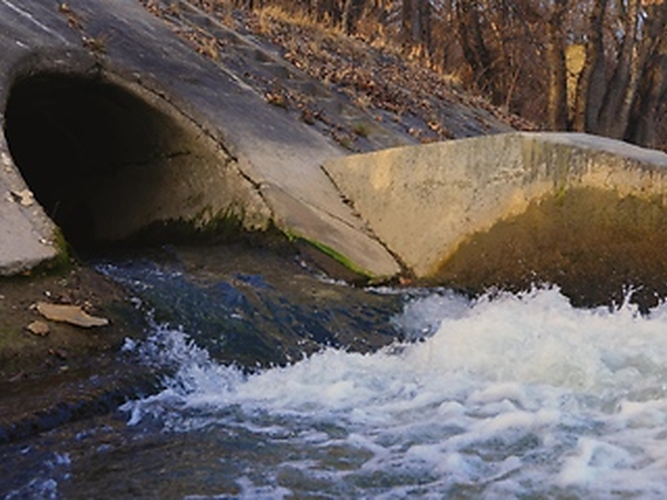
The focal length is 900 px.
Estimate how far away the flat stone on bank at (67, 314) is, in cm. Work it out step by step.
Edge pixels: (34, 306), (109, 323)
Actual span ~ 41.2 cm
Span in the image = sqrt((109 - 34)**2 + (323 - 306)**2) = 77 px
Depth = focal length * actual span / span in the image = 900 * 41.2 / 77 = 481.6 cm
